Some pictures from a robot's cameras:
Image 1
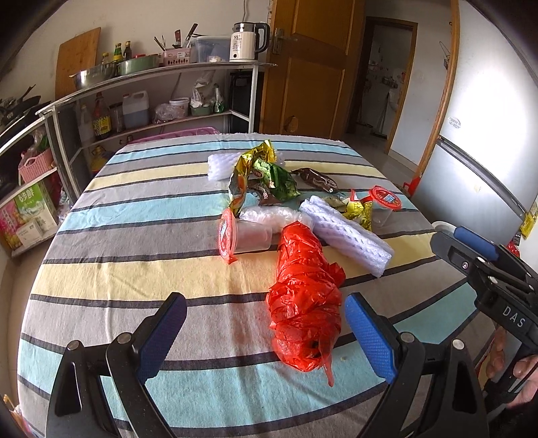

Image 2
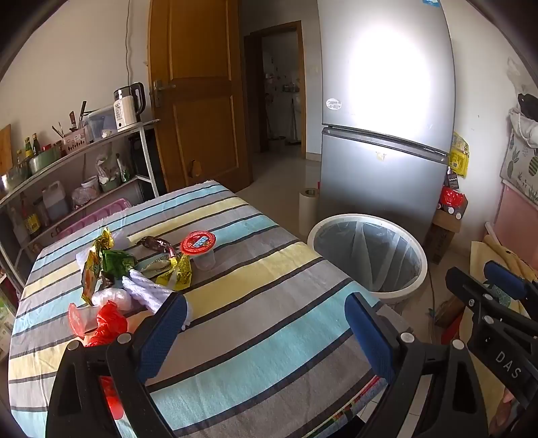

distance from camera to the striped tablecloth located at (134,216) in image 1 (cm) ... 21.9
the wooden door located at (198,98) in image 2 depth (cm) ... 110.6
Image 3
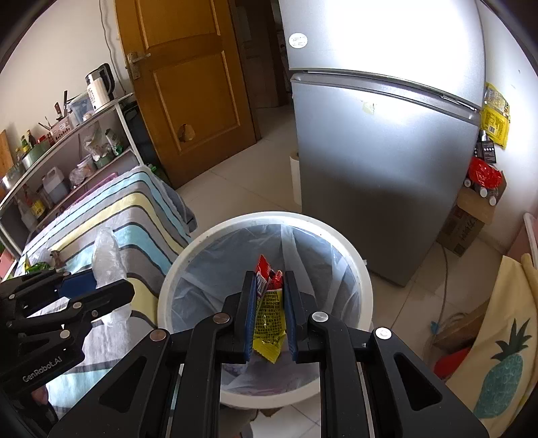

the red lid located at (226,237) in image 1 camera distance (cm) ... 17.1
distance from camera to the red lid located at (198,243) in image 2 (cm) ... 24.9
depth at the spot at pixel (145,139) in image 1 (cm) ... 91.8
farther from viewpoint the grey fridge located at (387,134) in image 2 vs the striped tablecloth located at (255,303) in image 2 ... grey fridge
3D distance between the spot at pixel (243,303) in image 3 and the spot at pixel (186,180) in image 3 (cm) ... 141.0
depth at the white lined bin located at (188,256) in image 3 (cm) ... 26.2
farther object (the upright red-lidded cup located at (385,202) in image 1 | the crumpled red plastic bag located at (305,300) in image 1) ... upright red-lidded cup
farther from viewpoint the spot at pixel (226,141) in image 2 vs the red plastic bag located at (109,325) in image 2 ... spot at pixel (226,141) in image 2
